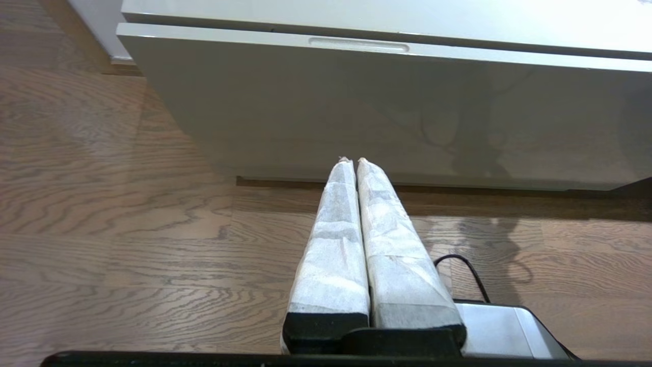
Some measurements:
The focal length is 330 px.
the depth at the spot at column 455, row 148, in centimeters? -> 71.0 centimeters
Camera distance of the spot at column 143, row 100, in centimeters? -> 106.7 centimeters
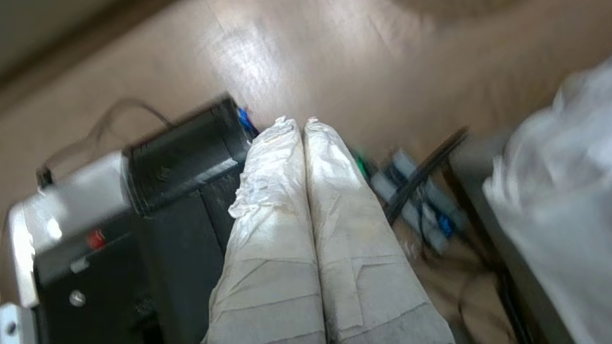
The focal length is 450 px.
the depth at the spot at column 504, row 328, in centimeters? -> 109.3 centimeters
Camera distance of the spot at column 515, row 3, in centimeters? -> 108.4 centimeters
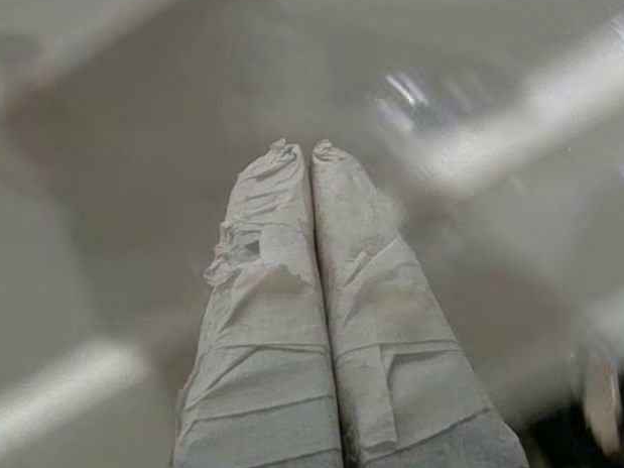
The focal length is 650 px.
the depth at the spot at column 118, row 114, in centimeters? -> 24.4 centimeters
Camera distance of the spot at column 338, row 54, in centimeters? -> 23.6 centimeters
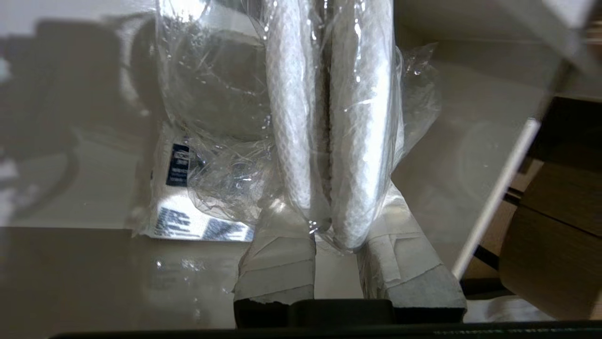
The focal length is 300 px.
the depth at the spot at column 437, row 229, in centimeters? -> 30.9 centimeters
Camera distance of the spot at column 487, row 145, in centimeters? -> 27.7 centimeters
